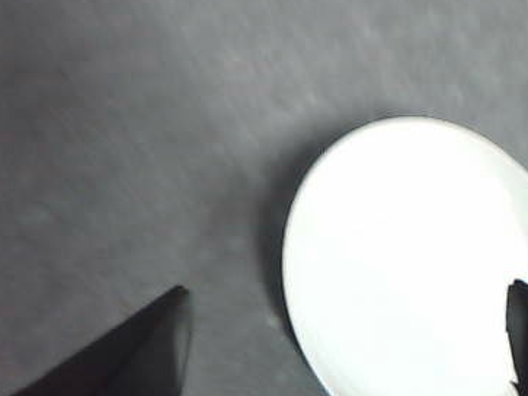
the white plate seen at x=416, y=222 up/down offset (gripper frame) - down 5.0 inches
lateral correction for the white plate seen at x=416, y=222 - right 1.6 inches
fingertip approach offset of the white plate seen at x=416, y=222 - 11.0 inches
